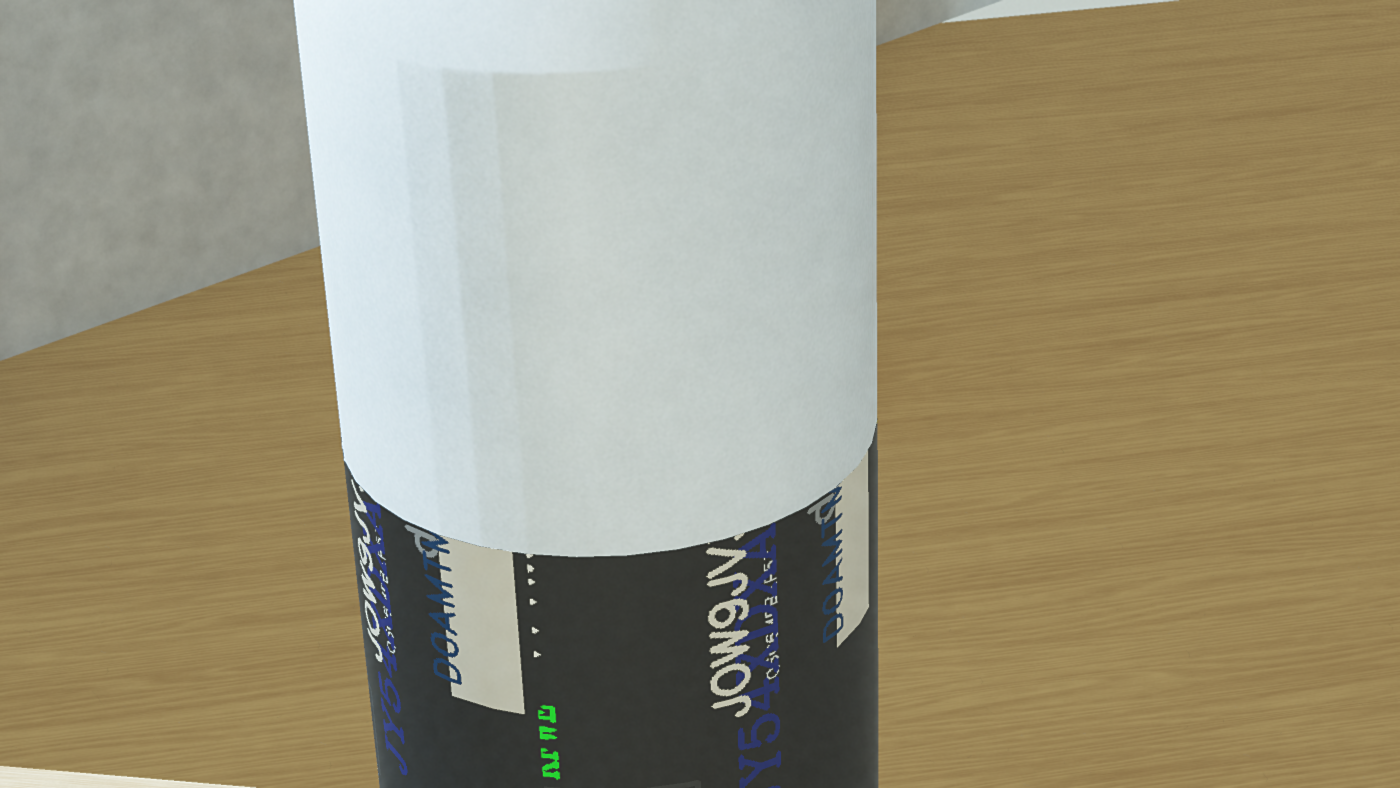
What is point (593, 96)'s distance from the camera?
1.202ft

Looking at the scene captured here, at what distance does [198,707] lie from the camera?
124.26 inches

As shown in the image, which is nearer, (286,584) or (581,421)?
(581,421)

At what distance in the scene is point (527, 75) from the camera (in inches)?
14.39

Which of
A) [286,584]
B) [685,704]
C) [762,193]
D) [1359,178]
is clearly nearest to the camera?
[762,193]

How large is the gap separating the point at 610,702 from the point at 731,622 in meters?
0.023

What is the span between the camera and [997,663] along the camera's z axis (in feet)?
10.440

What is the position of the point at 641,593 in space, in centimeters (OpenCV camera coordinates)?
(-0.9, 3.0, 40.4)

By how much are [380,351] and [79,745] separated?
280.8 cm

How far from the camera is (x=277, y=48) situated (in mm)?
4132

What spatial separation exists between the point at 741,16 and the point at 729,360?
52mm

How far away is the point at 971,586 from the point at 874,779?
289.7cm

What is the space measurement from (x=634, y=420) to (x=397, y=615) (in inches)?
2.38

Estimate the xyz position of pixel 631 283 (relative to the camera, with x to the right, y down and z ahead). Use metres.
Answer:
(-0.010, -0.016, 0.380)

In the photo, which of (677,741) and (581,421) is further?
(677,741)

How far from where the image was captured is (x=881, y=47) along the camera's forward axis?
16.512 feet

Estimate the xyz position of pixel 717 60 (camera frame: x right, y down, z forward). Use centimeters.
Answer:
(0.2, -4.6, 36.9)

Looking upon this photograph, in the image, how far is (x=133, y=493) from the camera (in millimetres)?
3616

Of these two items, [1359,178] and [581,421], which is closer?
[581,421]

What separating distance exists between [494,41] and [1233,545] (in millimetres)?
3127

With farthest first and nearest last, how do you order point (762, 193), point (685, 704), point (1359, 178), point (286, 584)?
point (1359, 178)
point (286, 584)
point (685, 704)
point (762, 193)

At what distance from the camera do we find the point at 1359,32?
5019 mm

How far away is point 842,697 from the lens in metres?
0.437
